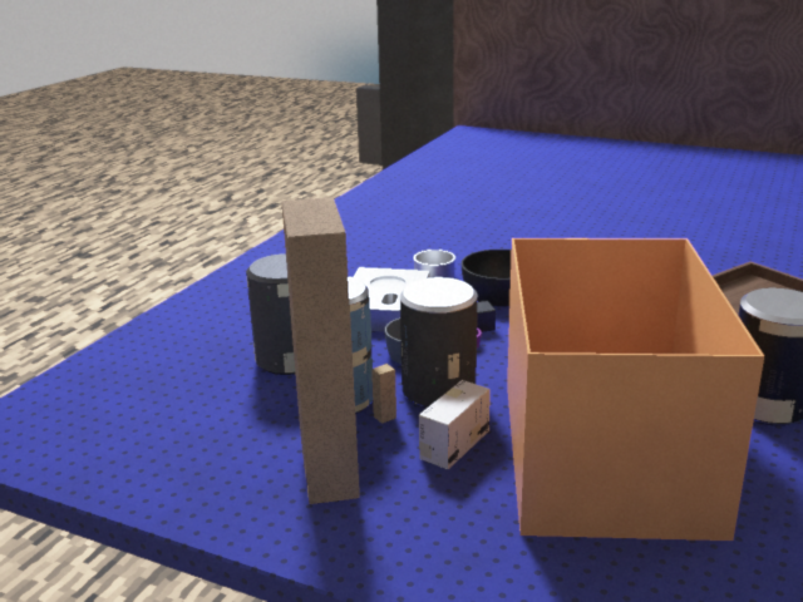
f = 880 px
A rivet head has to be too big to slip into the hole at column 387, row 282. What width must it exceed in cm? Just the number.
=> 4
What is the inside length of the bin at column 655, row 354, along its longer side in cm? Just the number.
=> 23
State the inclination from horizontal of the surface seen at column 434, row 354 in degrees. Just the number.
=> 90
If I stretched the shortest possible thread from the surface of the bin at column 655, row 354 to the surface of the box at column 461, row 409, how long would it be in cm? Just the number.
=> 2
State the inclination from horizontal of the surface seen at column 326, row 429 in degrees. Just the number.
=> 90
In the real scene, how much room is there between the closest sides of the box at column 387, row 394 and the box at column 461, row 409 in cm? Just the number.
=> 6
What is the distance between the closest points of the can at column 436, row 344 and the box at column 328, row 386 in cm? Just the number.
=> 9
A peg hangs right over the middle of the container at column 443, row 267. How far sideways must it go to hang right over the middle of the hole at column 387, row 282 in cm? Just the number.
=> 10
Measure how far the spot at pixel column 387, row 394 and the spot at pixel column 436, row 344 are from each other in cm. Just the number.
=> 7
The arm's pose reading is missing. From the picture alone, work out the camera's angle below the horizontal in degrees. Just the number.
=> 25
